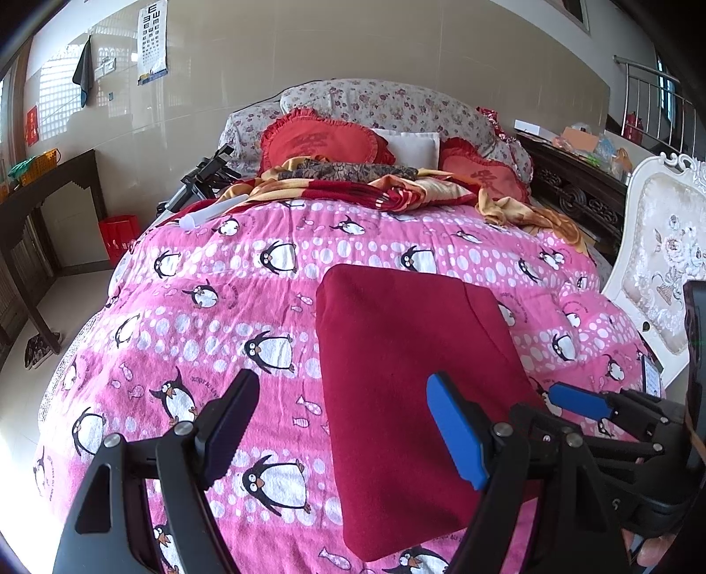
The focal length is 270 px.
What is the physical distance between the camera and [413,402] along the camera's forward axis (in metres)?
0.17

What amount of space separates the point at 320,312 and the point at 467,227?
0.31 metres

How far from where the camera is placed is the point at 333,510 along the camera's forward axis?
16.1 centimetres

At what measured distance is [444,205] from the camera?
495mm

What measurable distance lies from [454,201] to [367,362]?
0.44m

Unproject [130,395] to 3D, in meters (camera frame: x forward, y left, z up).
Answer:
(0.191, 0.203, -0.090)

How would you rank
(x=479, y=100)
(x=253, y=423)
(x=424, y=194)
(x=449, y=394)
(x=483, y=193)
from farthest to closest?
1. (x=479, y=100)
2. (x=483, y=193)
3. (x=424, y=194)
4. (x=253, y=423)
5. (x=449, y=394)

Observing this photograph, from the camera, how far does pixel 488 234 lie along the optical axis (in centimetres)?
40.5

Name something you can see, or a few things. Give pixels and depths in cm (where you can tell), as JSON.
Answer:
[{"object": "dark red fleece garment", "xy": [409, 353], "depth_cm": 20.1}, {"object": "white chair", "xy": [661, 264]}, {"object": "dark side table", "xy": [46, 190]}, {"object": "red bin", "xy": [119, 233], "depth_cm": 109.3}, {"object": "pink penguin quilt", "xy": [221, 300], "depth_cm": 29.9}]

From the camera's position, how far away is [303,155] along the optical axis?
2.289ft

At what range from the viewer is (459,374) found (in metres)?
0.19

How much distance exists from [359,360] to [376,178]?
0.42m

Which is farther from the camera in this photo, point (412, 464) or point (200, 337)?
point (200, 337)

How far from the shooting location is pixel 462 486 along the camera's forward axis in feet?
0.41

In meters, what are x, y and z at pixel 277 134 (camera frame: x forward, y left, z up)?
(0.751, 0.210, 0.552)

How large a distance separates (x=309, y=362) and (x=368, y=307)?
82mm

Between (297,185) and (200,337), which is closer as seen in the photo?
(200,337)

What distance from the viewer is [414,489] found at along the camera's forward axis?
13.0cm
